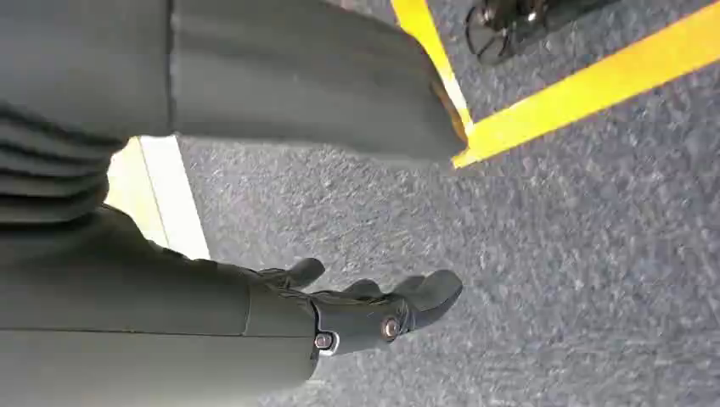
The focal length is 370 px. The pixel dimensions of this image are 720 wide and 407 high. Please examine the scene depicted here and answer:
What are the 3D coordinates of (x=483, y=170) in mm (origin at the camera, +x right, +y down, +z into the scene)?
(205, -59, 613)

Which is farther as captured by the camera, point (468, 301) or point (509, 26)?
point (468, 301)

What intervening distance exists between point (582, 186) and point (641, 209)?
74mm

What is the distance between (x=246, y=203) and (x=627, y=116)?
0.972 m

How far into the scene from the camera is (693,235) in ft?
1.465

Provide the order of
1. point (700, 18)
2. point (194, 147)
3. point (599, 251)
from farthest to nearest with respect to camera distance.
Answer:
point (194, 147)
point (599, 251)
point (700, 18)

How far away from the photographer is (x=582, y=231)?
1.735ft

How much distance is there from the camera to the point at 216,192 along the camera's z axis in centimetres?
125.8

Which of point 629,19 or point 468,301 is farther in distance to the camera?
point 468,301

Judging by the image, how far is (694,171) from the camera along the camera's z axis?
0.436 m

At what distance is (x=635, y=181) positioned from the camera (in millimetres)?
475

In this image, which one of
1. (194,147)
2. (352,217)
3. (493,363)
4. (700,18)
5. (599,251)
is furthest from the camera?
(194,147)

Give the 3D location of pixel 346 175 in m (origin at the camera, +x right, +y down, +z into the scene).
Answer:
(-0.031, -0.070, 0.829)

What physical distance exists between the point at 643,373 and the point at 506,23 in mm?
523

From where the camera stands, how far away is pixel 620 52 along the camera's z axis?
0.464 meters

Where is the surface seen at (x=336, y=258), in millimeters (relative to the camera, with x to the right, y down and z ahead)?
(-58, 128, 901)

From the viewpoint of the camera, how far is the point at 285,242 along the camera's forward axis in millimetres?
1034

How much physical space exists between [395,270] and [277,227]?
42.0 centimetres

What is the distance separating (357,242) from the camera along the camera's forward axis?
0.840m

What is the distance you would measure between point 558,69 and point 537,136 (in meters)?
0.094

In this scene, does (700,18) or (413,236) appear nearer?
(700,18)

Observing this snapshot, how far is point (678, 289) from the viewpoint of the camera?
466mm

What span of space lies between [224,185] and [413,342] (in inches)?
31.24
